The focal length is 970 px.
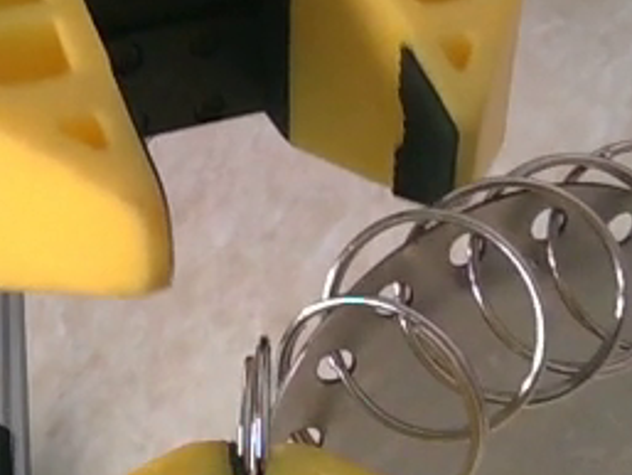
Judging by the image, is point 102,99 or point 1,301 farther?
point 1,301

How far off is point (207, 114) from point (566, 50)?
1.113ft

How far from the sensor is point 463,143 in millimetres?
123

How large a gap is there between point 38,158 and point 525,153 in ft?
1.265

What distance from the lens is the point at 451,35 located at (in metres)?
0.129

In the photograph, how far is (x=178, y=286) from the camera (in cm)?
59.9

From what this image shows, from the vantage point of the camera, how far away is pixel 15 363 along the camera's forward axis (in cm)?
68.0

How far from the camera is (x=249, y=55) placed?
0.190 m

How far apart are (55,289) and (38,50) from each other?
1.17 inches

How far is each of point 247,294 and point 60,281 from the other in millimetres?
433

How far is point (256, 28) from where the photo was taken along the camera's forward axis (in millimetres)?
186

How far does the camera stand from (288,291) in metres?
0.528

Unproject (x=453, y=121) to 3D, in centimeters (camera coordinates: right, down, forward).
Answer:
(1.7, -1.5, 12.3)

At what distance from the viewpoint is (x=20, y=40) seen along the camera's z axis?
0.116 m

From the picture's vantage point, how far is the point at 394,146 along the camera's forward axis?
0.140 metres

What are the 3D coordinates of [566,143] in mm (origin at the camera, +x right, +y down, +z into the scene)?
(116, -44, 456)

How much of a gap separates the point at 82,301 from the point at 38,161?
1.886ft

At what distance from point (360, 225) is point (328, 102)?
0.360 metres

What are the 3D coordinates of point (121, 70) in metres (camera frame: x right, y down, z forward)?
(-0.037, -0.031, 0.178)
